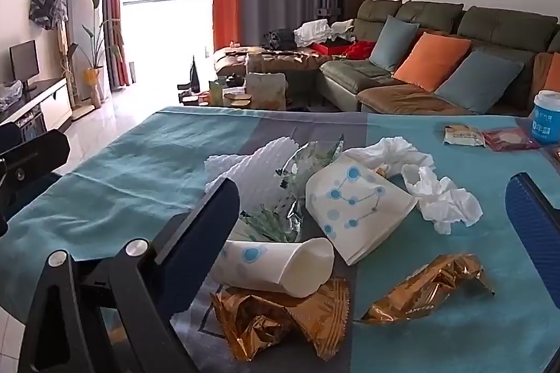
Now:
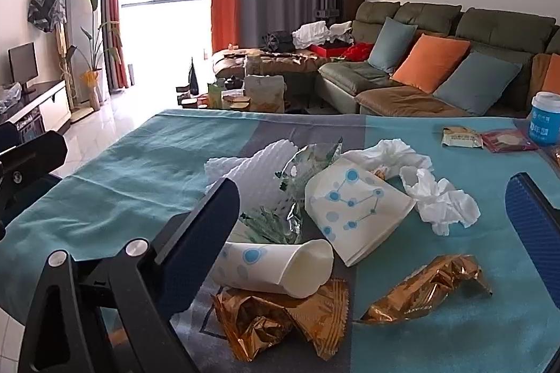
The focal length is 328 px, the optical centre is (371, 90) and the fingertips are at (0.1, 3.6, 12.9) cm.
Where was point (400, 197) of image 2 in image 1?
[402, 196]
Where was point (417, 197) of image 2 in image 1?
[418, 196]
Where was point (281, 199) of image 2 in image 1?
[282, 197]
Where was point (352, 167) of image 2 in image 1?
[353, 165]
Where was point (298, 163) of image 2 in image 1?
[299, 161]
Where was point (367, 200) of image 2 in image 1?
[368, 198]
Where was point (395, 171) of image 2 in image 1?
[396, 169]
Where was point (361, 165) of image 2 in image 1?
[363, 163]
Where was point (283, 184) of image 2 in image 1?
[284, 182]
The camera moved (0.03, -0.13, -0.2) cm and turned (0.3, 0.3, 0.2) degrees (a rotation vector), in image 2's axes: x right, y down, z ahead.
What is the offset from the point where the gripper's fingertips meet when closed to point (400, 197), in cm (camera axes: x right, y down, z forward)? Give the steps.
In image 1: (402, 196)
Lens distortion: small
Corrected for the turn = (402, 196) rotated by (-0.3, -0.3, -0.2) degrees = (401, 198)
Disparity in x = 401 - 400 = 1 px, too small to triangulate
Depth by eye: about 28.0 cm
Right of the camera: about 2.6 cm
Down from the camera: about 9.6 cm
From the fingertips = (right, down, depth) - fingertips = (2.6, 9.6, 28.0) - (0.1, 3.6, 12.9) = (2.5, 6.0, 15.1) cm
Is that point where the fingertips would close? no
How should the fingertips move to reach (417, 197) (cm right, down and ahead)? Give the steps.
In image 1: (418, 196)
Lens distortion: small
Corrected for the turn = (418, 196) rotated by (-0.3, -0.3, -0.2) degrees = (417, 198)
Disparity in y = 198 - 197 = 1 px, too small to triangulate
Depth by eye: about 29.5 cm
Right of the camera: about 4.3 cm
Down from the camera: about 10.1 cm
From the fingertips = (right, down, depth) - fingertips = (4.3, 10.1, 29.5) - (0.1, 3.6, 12.9) = (4.2, 6.5, 16.6) cm
Is that point where the fingertips would close? no
